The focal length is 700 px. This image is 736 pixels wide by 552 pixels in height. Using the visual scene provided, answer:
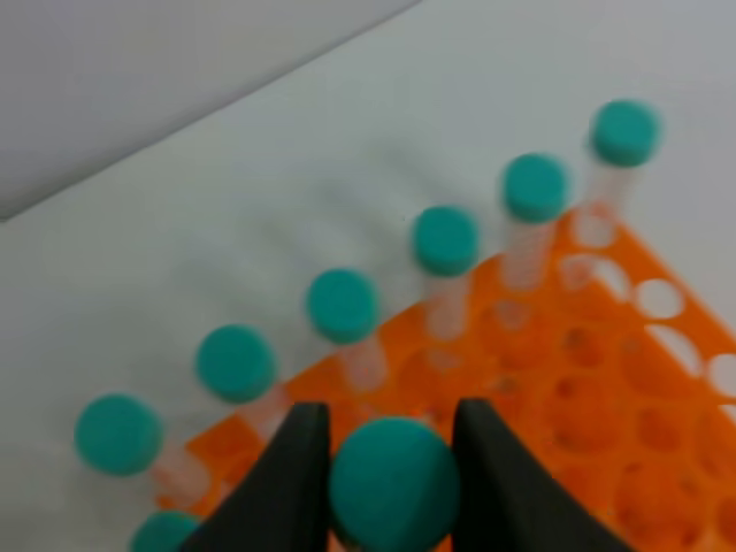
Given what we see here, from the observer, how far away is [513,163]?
0.22 m

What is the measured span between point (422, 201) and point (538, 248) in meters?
0.13

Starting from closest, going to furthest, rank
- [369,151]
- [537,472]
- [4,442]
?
[537,472]
[4,442]
[369,151]

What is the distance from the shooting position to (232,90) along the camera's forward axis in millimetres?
410

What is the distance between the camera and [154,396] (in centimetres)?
32.1

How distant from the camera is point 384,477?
0.337 ft

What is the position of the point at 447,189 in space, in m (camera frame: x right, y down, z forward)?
(0.039, -0.048, 0.370)

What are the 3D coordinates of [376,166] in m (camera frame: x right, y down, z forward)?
(0.001, -0.062, 0.380)

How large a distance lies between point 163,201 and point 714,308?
0.28 meters

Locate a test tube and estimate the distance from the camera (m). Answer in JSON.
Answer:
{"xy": [395, 482], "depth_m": 0.102}

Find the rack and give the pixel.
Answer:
(598,404)

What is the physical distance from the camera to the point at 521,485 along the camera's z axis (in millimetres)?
85

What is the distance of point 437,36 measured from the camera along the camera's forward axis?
0.43 metres

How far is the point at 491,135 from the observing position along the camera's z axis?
0.39 m

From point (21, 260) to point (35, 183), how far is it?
45 mm

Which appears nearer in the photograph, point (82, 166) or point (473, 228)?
point (473, 228)

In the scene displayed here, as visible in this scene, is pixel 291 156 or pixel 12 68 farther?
pixel 291 156

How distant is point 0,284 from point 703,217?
1.164 feet

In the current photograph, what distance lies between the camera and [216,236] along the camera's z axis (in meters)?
0.36
